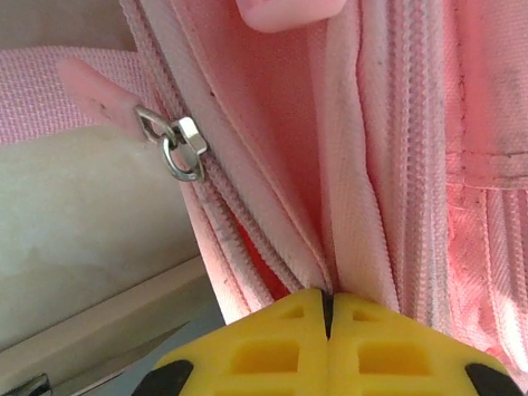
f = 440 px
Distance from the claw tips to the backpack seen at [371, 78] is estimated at 51 mm.
